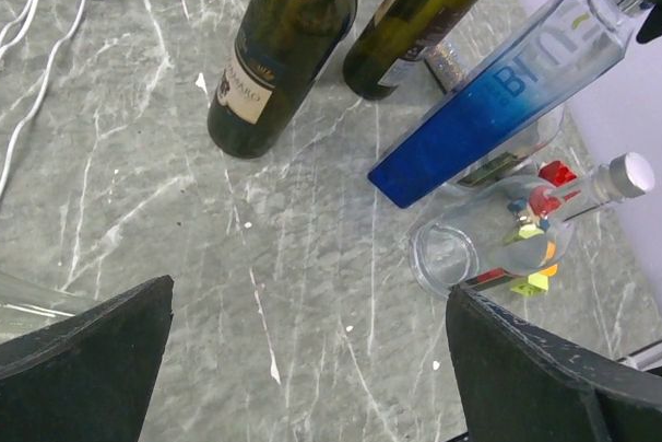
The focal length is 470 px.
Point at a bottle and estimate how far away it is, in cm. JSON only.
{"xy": [300, 9], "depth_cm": 31.7}
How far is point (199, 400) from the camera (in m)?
0.391
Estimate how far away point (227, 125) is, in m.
0.438
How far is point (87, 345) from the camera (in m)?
0.090
